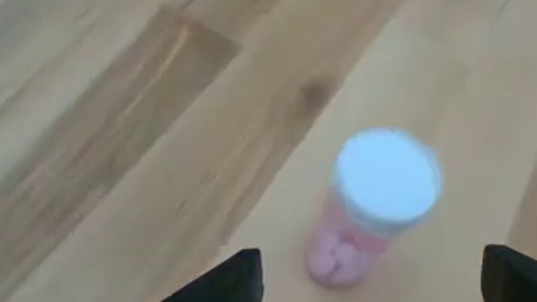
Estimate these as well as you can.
The fingertips would draw even with the upright pink bottle seen at (366, 209) after a forward move of 0.014 m.
The gripper is lined up with the upright pink bottle seen at (366, 209) once it moves 0.000 m left and 0.008 m up.
